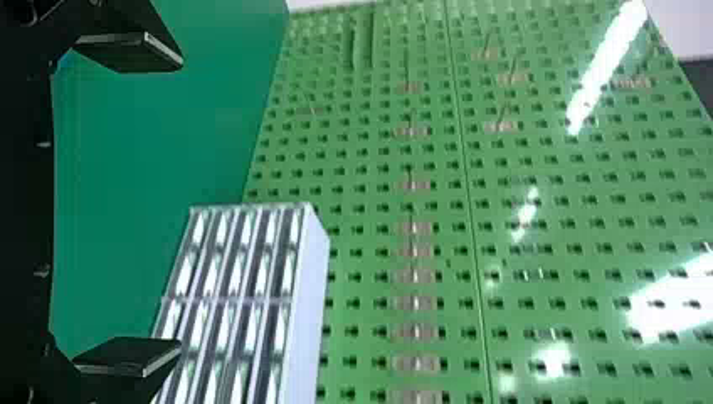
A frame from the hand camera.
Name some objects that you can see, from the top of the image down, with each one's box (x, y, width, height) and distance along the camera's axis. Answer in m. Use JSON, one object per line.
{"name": "green perforated board", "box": [246, 0, 467, 404], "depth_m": 0.713}
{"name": "white metal louvered box", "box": [153, 204, 177, 200], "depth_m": 0.537}

